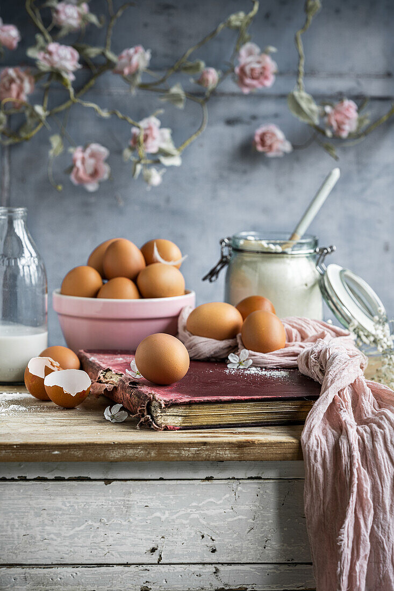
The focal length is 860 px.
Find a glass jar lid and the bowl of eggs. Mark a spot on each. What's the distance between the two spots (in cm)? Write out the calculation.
Glass jar lid: pixel (351, 300), depth: about 101.5 cm
Bowl of eggs: pixel (122, 295), depth: about 92.2 cm
Gap across the image: about 26.3 cm
Depth gap = 101.5 - 92.2 = 9.3 cm
Straight-line distance = sqrt(gap across the image^2 + depth gap^2) = sqrt(26.3^2 + 9.3^2) = 27.9 cm
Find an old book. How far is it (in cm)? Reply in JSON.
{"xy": [205, 393], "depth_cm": 76.3}
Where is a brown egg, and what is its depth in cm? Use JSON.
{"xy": [215, 321], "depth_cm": 90.1}
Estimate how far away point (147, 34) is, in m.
1.262
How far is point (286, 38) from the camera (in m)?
1.269
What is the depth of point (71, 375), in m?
0.791
